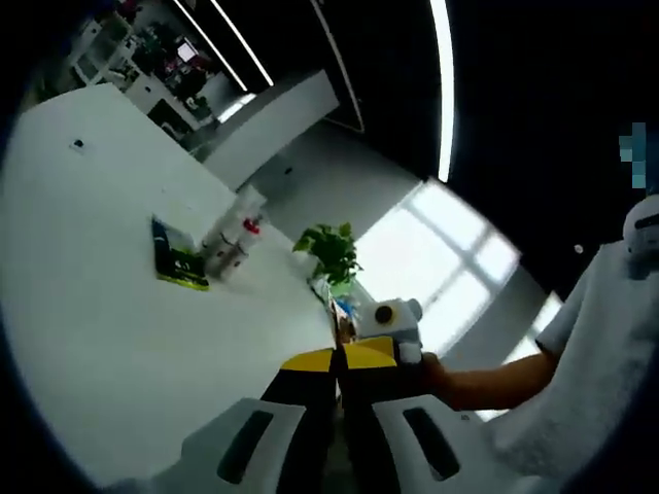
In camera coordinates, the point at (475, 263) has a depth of 2.22 m.
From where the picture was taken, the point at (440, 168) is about 2.27 m away.
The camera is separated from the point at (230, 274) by 0.42 m.
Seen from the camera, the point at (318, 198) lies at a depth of 3.13 m.
